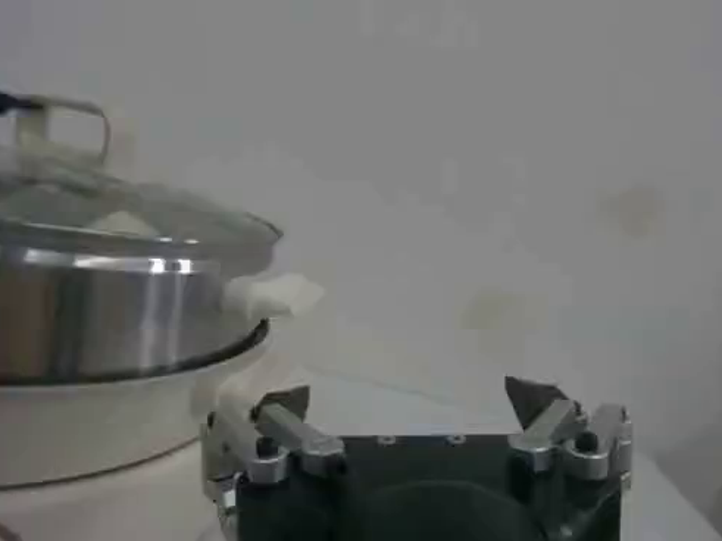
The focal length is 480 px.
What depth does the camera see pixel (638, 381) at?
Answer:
Around 63.8 cm.
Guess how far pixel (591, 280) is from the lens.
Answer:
Around 62.4 cm.
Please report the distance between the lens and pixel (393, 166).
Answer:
Around 63.2 cm.
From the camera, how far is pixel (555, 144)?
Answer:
Around 60.6 cm.
